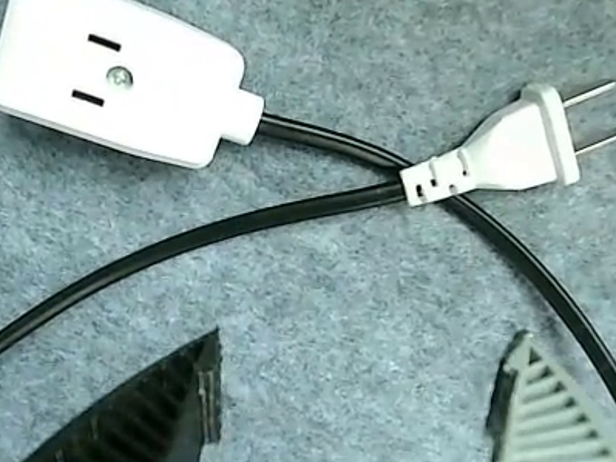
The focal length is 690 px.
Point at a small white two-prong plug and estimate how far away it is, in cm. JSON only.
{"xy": [524, 149], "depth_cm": 16.0}
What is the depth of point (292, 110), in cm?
16.6
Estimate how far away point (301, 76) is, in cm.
16.4
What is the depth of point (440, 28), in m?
0.160
